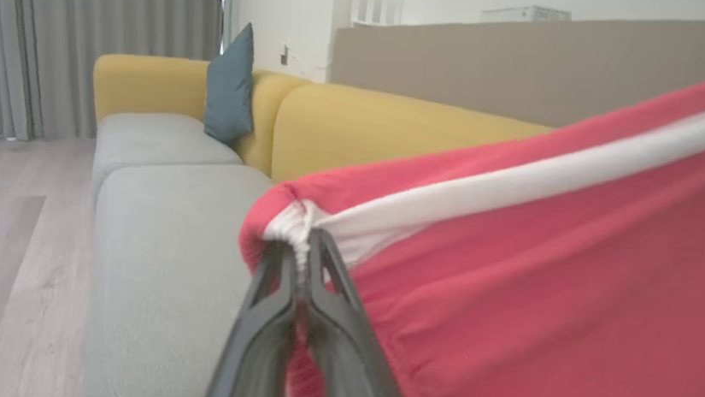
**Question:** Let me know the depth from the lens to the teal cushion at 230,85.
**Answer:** 1742 mm

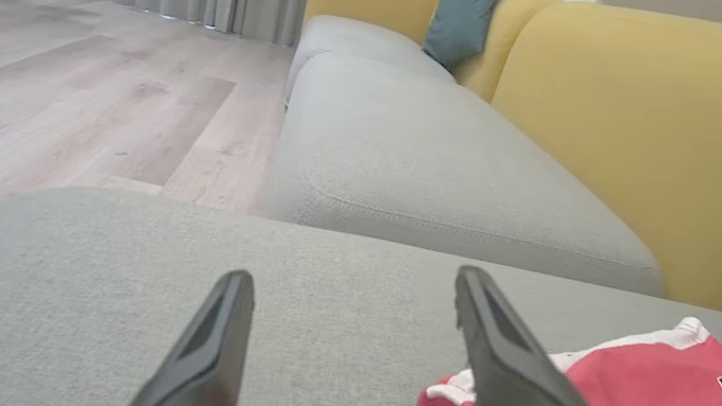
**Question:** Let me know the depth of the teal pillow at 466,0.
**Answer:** 1902 mm

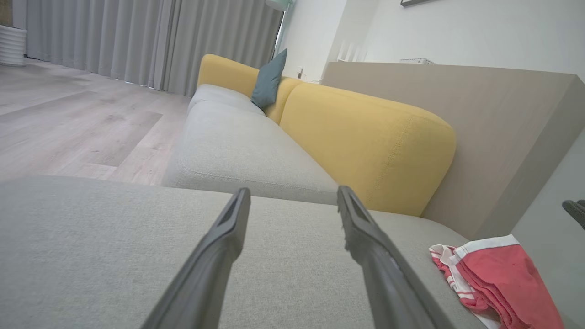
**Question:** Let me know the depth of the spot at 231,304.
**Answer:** 232 mm

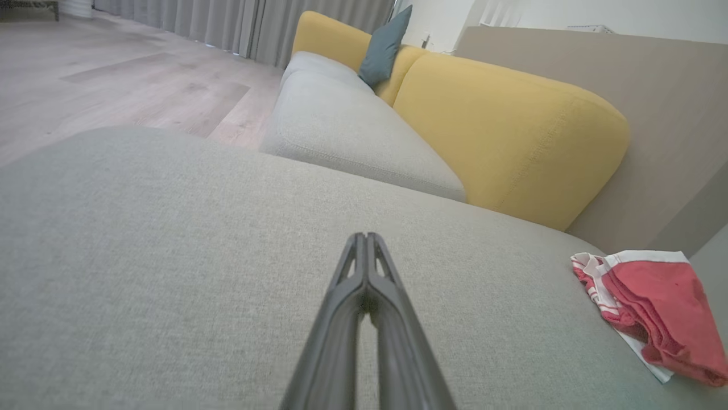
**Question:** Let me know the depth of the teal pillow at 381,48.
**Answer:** 1769 mm

